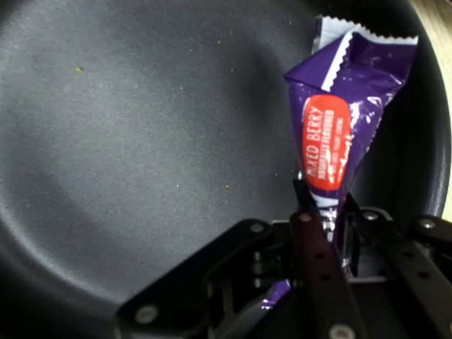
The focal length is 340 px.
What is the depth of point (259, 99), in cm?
20.3
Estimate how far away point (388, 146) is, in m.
0.20
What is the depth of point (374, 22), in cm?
15.4
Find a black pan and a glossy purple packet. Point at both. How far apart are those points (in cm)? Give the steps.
Black pan: pixel (105, 149), depth ≈ 20.4 cm
Glossy purple packet: pixel (345, 83), depth ≈ 13.1 cm
Offset across the image ≈ 12.5 cm
Depth offset = 20.4 − 13.1 = 7.3 cm
Total distance = √(offset across the image² + depth offset²) = √(12.5² + 7.3²) = 14.5 cm
